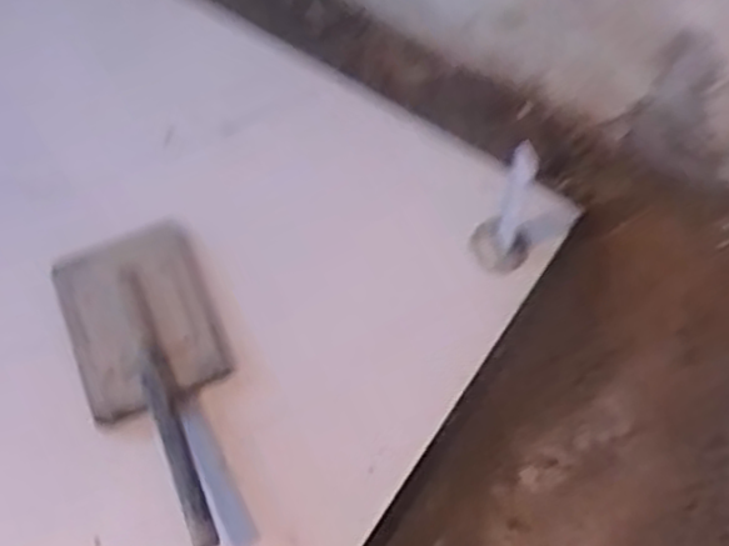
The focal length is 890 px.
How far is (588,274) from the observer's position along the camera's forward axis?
0.970 meters

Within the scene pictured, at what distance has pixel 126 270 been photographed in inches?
36.49

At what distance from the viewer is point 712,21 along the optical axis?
81.5cm

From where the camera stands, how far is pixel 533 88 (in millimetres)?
1040

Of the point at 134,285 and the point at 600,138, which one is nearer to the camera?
the point at 134,285

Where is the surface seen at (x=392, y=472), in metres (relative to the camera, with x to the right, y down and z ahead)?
(0.027, 0.199, 0.892)

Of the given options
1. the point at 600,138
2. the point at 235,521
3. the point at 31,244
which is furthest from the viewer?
the point at 31,244

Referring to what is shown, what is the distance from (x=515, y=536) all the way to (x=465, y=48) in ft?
1.819

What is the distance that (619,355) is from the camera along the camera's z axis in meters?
0.942

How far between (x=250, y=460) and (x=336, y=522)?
107mm

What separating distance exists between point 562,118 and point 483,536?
0.486 m

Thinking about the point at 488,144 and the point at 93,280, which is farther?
the point at 488,144

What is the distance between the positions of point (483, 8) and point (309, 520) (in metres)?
0.583

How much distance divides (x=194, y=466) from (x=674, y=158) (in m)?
0.616

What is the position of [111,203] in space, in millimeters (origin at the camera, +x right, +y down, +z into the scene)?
(-378, -105, 1323)

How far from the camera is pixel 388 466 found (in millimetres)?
893

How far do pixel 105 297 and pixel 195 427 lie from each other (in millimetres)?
164

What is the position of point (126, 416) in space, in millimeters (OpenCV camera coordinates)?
(-239, 144, 897)

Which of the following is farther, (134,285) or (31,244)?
(31,244)

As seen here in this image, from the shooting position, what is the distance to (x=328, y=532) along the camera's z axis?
872mm

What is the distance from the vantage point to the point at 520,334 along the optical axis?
949mm

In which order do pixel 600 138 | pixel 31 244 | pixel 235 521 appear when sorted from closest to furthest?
pixel 235 521, pixel 600 138, pixel 31 244

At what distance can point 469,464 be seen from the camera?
3.055 feet
